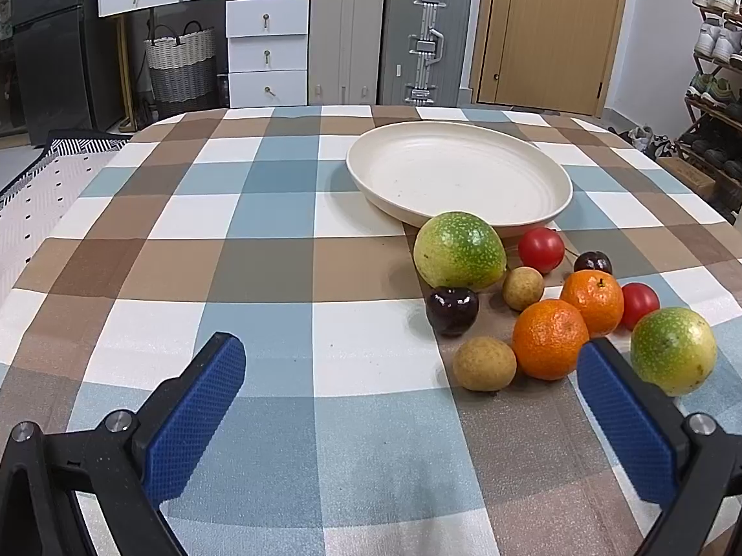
- If only the right half of the picture were kept, would the small brown round fruit located at 483,363 be cropped out?
- no
- If a marble started at the small brown round fruit located at 483,363 and rolled straight toward the left edge of the photo, would it cross the photo's centre line?
- yes
